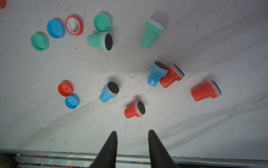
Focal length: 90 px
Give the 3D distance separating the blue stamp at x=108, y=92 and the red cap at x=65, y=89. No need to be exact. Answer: about 10 cm
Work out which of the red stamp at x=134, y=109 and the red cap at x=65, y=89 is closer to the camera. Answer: the red stamp
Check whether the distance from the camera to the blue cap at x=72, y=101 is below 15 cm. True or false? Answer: false
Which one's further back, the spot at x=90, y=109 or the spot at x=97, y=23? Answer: the spot at x=90, y=109
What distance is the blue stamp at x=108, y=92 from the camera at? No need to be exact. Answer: about 16 cm
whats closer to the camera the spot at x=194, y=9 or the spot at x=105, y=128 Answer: the spot at x=194, y=9
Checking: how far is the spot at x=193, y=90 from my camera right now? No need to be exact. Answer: about 17 cm
